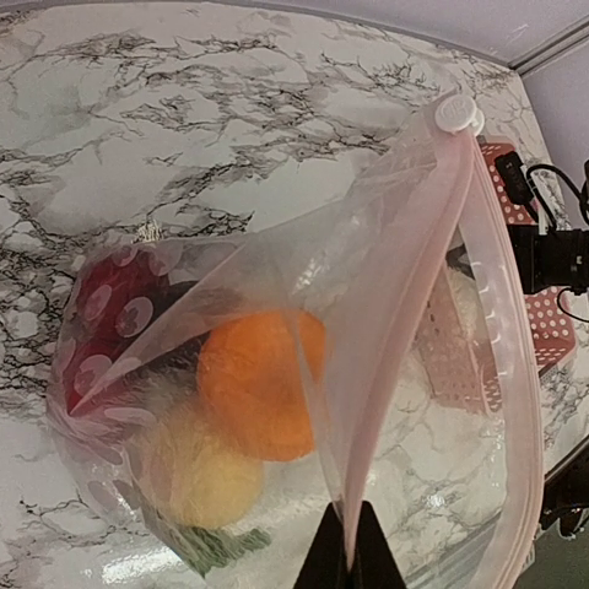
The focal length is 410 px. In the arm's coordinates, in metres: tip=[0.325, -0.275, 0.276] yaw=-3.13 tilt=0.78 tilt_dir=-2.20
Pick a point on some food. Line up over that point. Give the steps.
Food: pixel (249, 383)
Where the gripper would land: (187, 415)
Offset right in the picture ≈ 0.009 m
Offset up in the picture ≈ 0.032 m
Picture right, in the arm's axes = (cos(yaw), sin(yaw)) = (cos(-3.13), sin(-3.13)) = (-1.000, -0.012)
Picture up, in the arm's axes = (-sin(yaw), cos(yaw)) = (0.012, -1.000)
Move = offset right * picture right + offset up * picture up = 0.009 * (-1.000, -0.012) + 0.032 * (0.012, -1.000) = (-0.009, -0.032) m
Goal = tip + move = (0.325, -0.275) + (-0.009, -0.032) = (0.316, -0.307) m
Length of the move = sqrt((-0.009)^2 + (-0.032)^2) = 0.033 m
Already lined up (within 0.02 m)? 0.033 >= 0.02, so no
